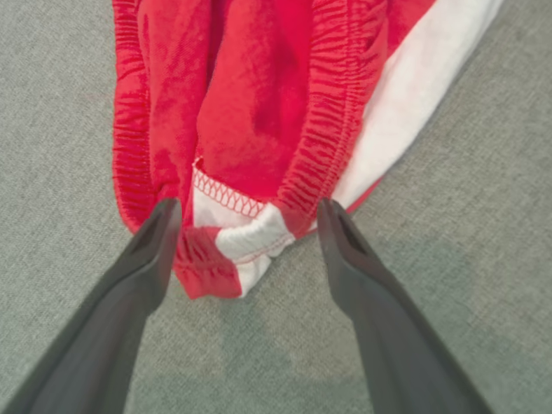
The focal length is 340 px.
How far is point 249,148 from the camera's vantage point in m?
0.112

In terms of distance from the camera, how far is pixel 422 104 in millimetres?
114

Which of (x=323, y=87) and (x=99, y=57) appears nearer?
(x=323, y=87)

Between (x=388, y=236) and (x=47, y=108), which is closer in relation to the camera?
(x=388, y=236)

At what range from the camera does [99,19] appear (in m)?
0.159

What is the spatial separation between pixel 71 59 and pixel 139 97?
0.220 feet

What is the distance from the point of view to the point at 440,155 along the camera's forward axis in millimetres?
129

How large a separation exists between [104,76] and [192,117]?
7.1 centimetres

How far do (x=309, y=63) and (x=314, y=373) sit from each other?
11.4 cm

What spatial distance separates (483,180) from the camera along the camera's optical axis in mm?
128

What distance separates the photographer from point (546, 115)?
12.6cm

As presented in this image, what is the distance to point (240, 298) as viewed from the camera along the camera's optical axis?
0.444 ft

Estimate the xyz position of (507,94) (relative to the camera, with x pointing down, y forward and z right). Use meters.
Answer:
(-0.041, 0.128, 0.083)

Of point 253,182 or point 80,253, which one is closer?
point 253,182

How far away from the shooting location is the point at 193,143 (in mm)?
120

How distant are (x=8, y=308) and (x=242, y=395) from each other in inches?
4.74

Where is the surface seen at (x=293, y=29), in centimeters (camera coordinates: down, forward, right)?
(-6.6, 12.4, 0.6)

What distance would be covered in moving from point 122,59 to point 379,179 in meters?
0.112

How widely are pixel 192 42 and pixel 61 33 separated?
0.341ft

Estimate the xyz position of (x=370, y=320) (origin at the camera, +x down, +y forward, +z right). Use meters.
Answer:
(0.024, 0.075, 0.020)

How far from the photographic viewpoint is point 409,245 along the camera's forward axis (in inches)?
5.10
